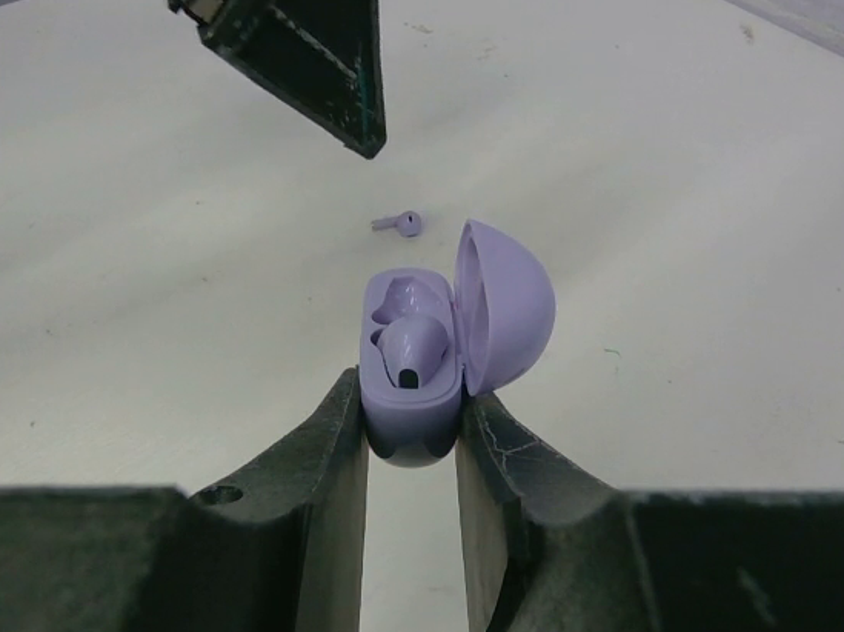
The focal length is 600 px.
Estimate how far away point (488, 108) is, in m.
0.466
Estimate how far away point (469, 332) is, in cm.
11.9
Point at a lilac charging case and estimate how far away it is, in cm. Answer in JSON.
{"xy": [438, 342], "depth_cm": 11.8}
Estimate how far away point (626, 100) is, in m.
0.475
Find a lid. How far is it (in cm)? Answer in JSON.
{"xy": [503, 288], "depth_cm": 11.4}
